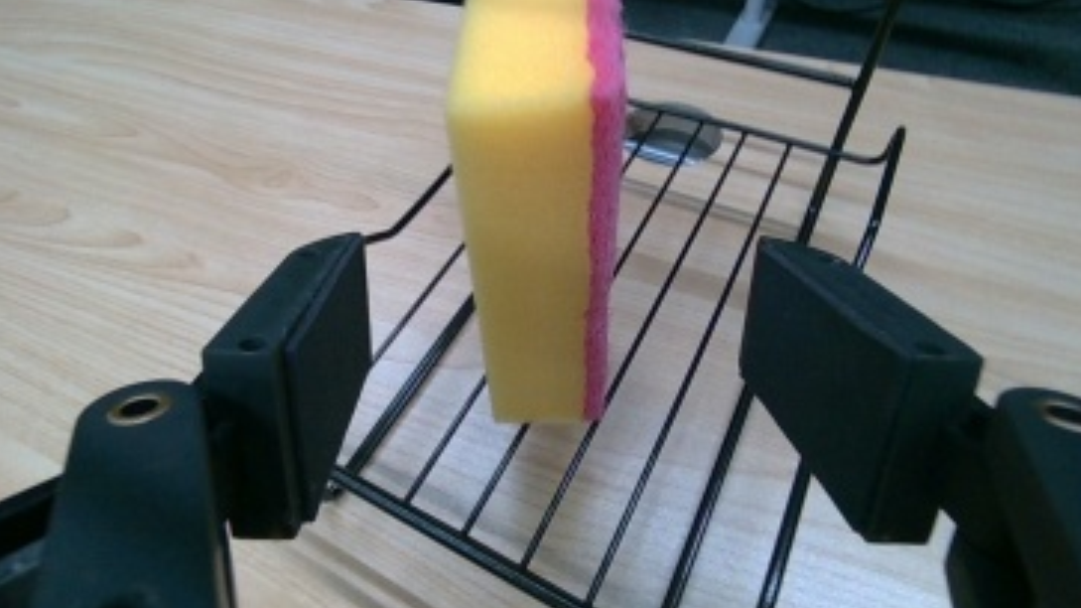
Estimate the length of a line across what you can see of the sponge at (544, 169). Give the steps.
True size ≈ 2.9 cm
Opposite edges: (454, 169), (617, 169)
Apparent size = 617 - 454 = 163 px
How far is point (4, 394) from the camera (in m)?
0.250
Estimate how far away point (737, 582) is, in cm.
18.3
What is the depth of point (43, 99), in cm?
39.3
